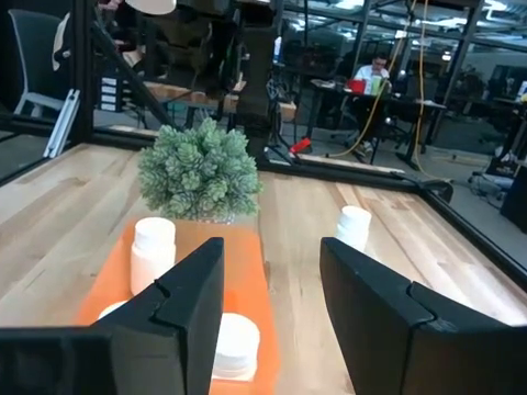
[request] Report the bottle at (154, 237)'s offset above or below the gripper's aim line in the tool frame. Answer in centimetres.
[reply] 8.9 down
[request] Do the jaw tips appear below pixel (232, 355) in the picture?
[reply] no
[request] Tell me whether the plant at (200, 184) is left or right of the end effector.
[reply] left
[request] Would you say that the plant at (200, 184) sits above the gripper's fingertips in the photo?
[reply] yes
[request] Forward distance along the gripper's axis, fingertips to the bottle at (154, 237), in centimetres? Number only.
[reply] 18.7
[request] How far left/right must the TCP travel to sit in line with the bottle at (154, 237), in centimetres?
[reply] 9.2 left
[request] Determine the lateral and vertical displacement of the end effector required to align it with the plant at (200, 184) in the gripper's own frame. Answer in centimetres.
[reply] 6.0 left / 6.8 down
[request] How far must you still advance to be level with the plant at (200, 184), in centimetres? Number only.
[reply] 27.0
